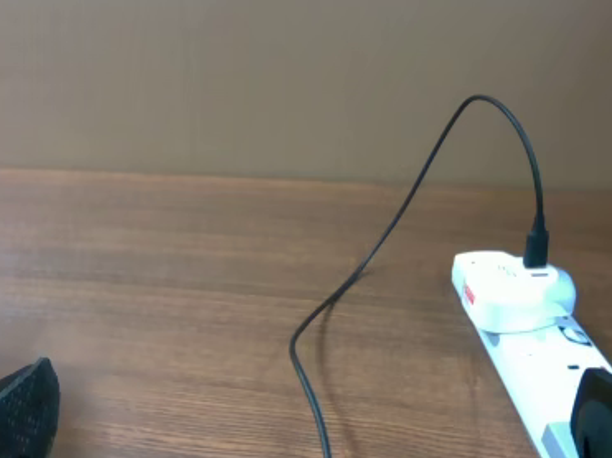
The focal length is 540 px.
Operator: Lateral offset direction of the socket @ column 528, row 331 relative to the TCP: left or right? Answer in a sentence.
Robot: With the gripper as reference, the socket @ column 528, row 331 sits to the right.
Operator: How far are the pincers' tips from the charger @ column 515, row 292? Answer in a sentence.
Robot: The charger @ column 515, row 292 lies roughly 283 mm from the fingertips.
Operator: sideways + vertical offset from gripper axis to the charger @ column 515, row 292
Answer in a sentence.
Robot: In the gripper frame, pointing the fingers straight at the charger @ column 515, row 292 calls for a shift of 127 mm right and 129 mm down.
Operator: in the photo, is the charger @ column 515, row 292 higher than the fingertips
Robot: Yes.
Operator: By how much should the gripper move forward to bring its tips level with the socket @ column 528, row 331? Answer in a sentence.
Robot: Looking down the gripper's axis, the fingertips are behind the socket @ column 528, row 331 by 210 mm.
